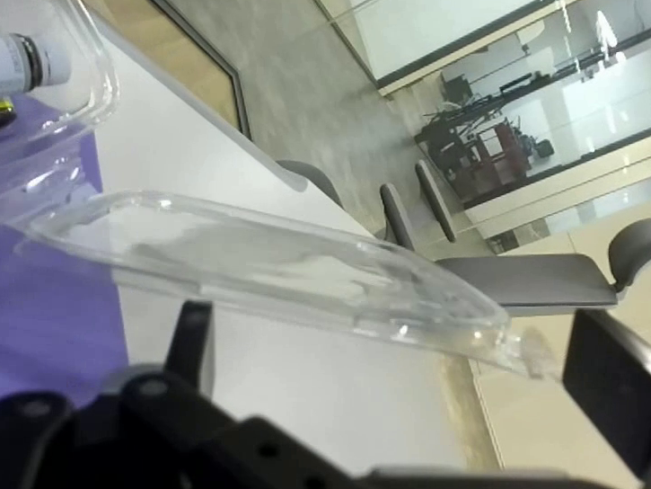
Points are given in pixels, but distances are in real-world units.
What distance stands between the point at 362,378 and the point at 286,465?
0.55 m

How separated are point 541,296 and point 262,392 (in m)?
1.07

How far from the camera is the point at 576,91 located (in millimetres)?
5575

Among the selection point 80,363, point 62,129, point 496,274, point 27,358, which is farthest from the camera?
point 496,274

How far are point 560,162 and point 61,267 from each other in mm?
5992

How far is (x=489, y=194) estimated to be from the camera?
605.5 cm

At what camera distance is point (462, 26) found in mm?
5212

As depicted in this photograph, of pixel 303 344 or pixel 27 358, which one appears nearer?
pixel 27 358

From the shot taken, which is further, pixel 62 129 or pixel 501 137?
pixel 501 137

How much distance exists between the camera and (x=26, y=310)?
0.27 metres

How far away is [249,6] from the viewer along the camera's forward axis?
335.3 centimetres

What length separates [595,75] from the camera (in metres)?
5.49

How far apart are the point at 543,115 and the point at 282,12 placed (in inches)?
108.56

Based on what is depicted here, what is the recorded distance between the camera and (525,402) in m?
4.19

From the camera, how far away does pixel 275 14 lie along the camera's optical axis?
145.64 inches

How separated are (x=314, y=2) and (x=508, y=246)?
2.72m

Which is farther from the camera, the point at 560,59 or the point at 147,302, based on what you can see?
the point at 560,59

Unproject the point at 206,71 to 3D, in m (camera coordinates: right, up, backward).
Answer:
(-0.460, 0.668, -2.522)

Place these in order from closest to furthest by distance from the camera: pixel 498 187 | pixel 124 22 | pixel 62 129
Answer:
pixel 62 129 → pixel 124 22 → pixel 498 187

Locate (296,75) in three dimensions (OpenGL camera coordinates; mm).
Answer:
(-164, 936, -3652)

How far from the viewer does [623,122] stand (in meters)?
5.66

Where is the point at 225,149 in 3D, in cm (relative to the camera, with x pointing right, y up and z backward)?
(-8.2, 7.7, -53.2)

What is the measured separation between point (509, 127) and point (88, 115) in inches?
225.47
